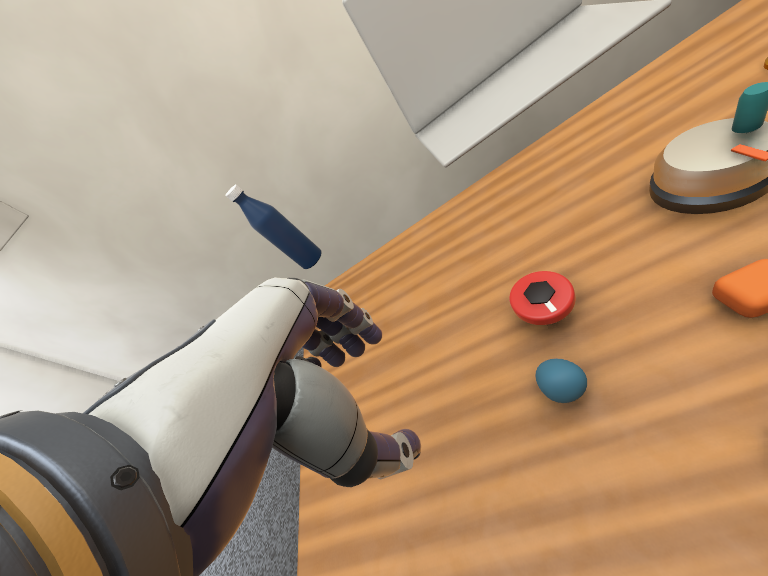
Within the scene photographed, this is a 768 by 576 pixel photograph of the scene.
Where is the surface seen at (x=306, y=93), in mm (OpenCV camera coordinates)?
(-281, -705, 1031)

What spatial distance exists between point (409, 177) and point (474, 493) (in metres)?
1.251

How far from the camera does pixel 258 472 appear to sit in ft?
0.245

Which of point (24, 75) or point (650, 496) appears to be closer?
point (650, 496)

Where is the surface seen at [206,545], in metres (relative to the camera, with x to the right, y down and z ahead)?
(-0.037, 0.054, 0.060)

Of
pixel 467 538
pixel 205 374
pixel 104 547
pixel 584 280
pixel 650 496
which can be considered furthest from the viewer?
pixel 584 280

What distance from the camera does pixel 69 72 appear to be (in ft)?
2.911

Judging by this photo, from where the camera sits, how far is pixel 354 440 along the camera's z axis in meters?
0.103

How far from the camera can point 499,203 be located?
491 millimetres

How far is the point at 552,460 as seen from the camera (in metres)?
0.266

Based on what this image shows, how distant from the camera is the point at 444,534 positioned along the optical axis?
28.1 centimetres

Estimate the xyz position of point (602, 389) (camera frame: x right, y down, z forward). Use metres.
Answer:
(0.210, 0.098, 0.274)

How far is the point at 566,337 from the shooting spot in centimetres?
31.6

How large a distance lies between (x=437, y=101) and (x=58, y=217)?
1534 mm

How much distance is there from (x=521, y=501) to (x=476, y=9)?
87.4cm

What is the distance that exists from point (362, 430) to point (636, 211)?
42.6cm

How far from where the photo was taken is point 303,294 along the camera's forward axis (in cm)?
13.0

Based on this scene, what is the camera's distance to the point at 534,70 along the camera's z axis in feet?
1.982

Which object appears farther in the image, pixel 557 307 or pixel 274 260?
pixel 274 260

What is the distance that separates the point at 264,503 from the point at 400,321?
55.79 inches

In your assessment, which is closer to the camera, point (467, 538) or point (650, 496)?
point (650, 496)

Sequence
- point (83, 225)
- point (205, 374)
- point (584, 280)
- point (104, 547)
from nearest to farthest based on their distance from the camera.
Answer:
point (104, 547) < point (205, 374) < point (584, 280) < point (83, 225)

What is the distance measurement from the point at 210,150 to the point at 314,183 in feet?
1.315
